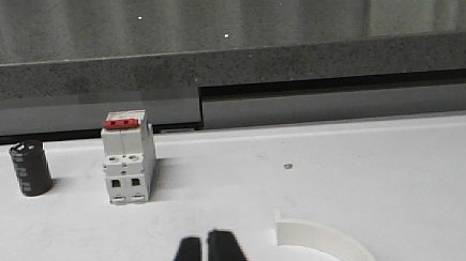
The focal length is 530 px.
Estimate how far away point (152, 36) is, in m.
0.597
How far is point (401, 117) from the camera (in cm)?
57.9
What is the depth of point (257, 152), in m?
0.538
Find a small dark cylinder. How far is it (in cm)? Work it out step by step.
Position in the image: (28, 156)
Opposite edges: (23, 141), (39, 194)
Span in pixels = sqrt((39 - 23)**2 + (194 - 141)**2) = 55 px
Actual span ~ 5.2 cm
Distance from the camera = focal length * actual span / span in pixels = 530 * 5.2 / 55 = 50.1 cm
